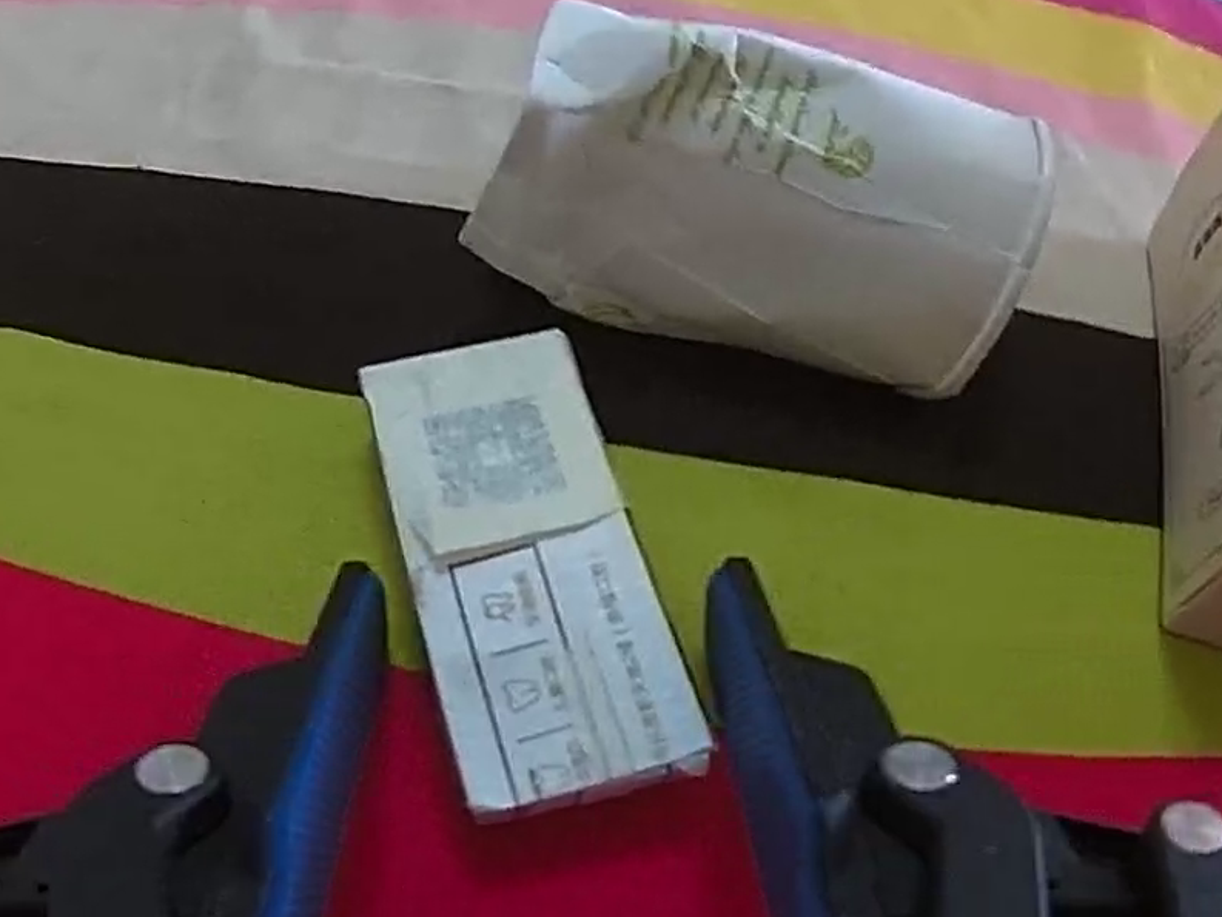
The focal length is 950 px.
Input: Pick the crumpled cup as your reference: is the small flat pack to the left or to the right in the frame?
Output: left
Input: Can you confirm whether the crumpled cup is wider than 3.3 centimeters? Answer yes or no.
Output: yes
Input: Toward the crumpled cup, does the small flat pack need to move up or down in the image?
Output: up
